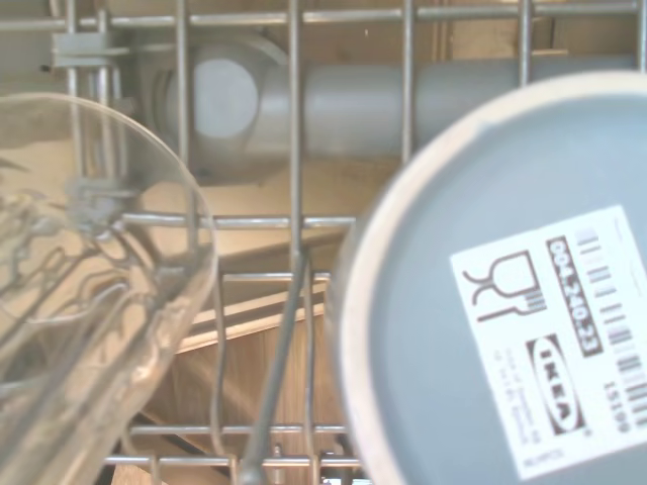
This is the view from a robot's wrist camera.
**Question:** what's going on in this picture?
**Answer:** a clear glass item and an upside-down blue-grey dish with an ikea sticker are sitting in a metal dishwasher rack.

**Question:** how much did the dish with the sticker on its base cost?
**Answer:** i can't tell what it cost, since no price is readable in the photo.

**Question:** Compute the norm of the vector from the grey mug at 485,303 to the spot at 47,30. Report lengths in cm.
**Answer:** 16.4 centimeters.

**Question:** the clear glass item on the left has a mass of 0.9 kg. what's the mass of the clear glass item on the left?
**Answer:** 0.9 kg

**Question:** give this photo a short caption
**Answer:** dishes in a dishwasher rack

